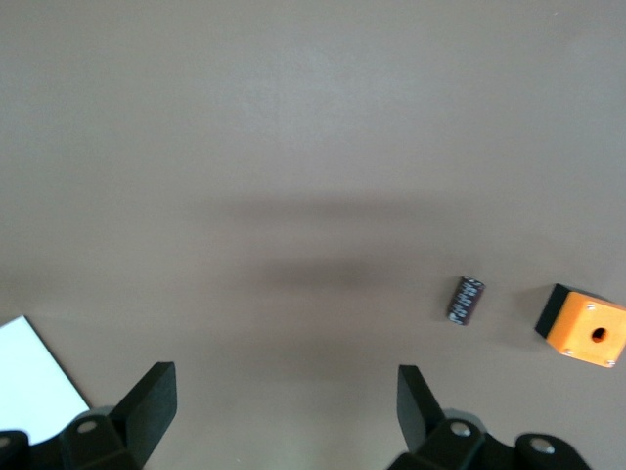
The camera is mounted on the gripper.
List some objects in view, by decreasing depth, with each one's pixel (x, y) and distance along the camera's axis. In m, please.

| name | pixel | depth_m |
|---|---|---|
| white rectangular panel | [37, 399] | 0.513 |
| black cylindrical capacitor | [469, 292] | 0.500 |
| orange and black box | [579, 324] | 0.466 |

